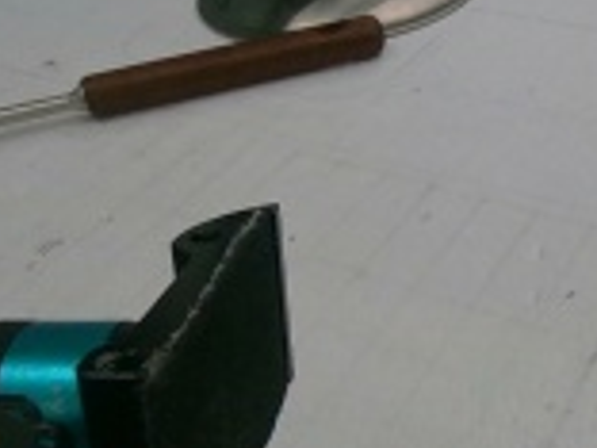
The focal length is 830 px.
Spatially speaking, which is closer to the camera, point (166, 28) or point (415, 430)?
point (415, 430)

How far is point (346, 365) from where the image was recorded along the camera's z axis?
0.761 ft

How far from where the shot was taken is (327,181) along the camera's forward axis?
0.990ft

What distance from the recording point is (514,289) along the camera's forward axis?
0.793 feet

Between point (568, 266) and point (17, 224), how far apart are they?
19.3 centimetres

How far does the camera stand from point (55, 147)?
355mm

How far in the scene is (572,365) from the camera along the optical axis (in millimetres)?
214

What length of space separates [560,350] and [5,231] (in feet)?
0.65

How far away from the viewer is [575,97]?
316 millimetres

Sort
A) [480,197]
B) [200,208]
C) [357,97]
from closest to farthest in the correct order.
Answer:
[480,197]
[200,208]
[357,97]

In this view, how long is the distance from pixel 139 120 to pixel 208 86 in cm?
3.1

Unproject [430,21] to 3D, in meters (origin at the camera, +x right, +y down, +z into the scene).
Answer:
(0.062, -0.095, 0.386)

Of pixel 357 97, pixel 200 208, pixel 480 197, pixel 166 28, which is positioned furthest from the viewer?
pixel 166 28

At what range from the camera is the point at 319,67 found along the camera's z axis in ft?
1.20

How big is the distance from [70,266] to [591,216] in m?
0.17

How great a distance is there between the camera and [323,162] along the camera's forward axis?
1.025 feet

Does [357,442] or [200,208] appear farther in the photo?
[200,208]

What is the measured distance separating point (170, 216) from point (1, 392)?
0.22m

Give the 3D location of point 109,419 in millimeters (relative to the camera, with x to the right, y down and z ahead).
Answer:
(-15, 16, 72)

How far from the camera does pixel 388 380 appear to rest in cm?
22.5

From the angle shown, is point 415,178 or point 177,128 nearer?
point 415,178

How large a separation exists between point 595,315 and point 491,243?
4.5cm

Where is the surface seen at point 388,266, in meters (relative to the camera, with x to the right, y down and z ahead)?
(0.029, 0.013, 0.261)
